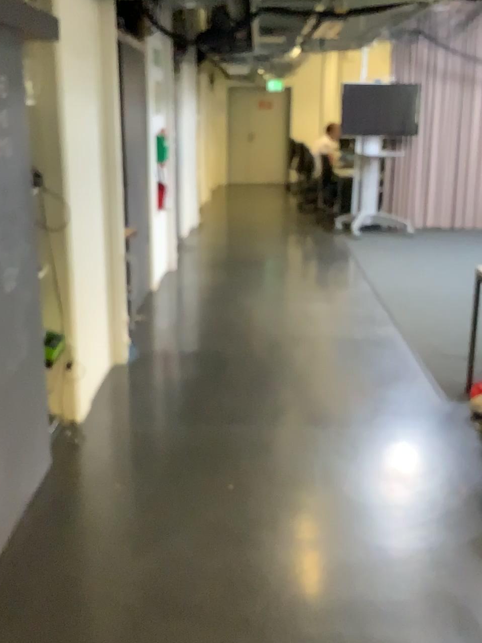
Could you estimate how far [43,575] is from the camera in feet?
9.28

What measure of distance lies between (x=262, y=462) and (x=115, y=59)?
99.8 inches

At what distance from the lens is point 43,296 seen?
157 inches

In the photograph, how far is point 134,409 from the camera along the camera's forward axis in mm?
4443

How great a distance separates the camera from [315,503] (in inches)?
134

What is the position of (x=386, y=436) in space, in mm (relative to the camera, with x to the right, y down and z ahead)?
(732, 578, 4096)

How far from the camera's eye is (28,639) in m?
2.48

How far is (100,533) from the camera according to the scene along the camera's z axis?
312cm

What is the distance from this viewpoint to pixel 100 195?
14.6 feet

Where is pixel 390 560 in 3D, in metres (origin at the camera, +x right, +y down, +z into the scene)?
(0.55, 0.87, 2.97)

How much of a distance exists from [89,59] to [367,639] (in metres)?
3.06

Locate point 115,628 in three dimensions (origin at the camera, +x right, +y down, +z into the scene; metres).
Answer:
(-0.40, 0.98, 2.55)

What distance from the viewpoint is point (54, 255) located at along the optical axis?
4.03m

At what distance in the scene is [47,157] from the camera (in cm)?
388
